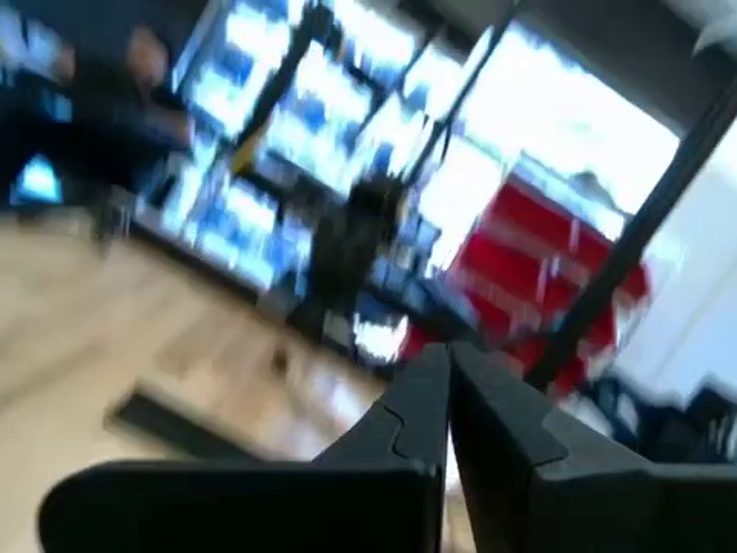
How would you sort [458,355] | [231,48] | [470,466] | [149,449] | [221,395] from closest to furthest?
1. [470,466]
2. [458,355]
3. [149,449]
4. [221,395]
5. [231,48]

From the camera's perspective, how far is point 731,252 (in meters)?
3.003

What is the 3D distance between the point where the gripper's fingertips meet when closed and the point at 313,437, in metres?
0.412

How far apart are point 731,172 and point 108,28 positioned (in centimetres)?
376.3

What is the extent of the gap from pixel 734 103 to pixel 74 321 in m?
0.846

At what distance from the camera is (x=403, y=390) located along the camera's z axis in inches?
3.10

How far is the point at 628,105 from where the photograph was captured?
312.6cm

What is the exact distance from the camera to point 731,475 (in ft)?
0.109

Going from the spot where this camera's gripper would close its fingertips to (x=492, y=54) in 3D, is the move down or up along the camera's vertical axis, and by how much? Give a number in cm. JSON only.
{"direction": "up", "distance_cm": 143.4}

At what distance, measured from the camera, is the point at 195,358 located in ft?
1.619

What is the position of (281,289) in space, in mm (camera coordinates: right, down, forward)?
(-140, 21, 811)

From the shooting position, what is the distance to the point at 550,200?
3085 mm

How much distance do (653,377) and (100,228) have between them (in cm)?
336.5

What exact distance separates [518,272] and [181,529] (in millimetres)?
3258

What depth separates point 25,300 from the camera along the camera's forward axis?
42.0cm

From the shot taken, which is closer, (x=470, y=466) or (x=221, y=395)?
(x=470, y=466)

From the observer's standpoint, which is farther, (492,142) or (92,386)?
(492,142)

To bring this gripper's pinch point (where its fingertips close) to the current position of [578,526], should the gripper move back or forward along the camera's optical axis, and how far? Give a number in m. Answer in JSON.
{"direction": "back", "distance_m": 0.068}

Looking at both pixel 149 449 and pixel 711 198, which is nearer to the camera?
pixel 149 449

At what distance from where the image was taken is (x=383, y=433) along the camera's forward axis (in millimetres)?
65

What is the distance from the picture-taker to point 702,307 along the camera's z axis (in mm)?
3045

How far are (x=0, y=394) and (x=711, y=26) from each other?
12.590 ft

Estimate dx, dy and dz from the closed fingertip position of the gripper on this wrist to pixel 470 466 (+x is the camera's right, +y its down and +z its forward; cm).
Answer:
(0.1, 0.9, -3.5)

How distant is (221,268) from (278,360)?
231mm

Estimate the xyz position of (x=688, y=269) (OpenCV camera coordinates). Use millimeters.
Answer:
(2052, -45, 3086)

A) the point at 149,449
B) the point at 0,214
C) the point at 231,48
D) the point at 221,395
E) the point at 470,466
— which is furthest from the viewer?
the point at 231,48

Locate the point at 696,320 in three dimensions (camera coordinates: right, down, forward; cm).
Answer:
(208.1, 27.8, 305.0)
